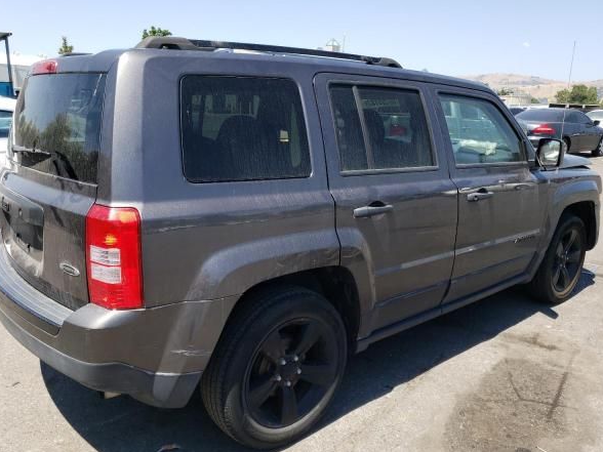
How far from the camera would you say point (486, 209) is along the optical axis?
362cm

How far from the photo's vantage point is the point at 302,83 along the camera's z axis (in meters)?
2.66

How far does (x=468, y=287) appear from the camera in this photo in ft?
12.2

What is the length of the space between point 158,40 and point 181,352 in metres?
1.37

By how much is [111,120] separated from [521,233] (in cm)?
311

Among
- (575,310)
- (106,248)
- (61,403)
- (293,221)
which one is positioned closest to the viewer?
(106,248)

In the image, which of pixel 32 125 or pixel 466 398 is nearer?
pixel 32 125

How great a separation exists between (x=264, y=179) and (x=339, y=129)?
22.8 inches

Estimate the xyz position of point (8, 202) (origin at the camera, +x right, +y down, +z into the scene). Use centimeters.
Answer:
(-152, -12, 277)

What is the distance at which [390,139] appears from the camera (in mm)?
3098

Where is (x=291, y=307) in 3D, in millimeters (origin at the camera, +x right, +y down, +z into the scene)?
(-47, 393, 2554)

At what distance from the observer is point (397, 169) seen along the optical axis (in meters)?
3.08

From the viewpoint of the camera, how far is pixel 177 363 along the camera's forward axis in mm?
2261

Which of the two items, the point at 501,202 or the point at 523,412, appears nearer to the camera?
the point at 523,412

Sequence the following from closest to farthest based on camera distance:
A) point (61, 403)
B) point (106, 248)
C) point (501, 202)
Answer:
point (106, 248) < point (61, 403) < point (501, 202)

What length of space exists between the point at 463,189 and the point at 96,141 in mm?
2235

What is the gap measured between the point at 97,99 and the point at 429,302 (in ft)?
7.57

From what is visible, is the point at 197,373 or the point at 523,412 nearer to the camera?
the point at 197,373

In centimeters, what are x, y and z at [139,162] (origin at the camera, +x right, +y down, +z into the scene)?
(-64, -25, 212)

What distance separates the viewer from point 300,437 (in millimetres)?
2829

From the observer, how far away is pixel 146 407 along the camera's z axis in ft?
10.1

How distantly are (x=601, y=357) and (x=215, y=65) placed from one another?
11.2 ft

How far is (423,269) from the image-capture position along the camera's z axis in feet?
10.7
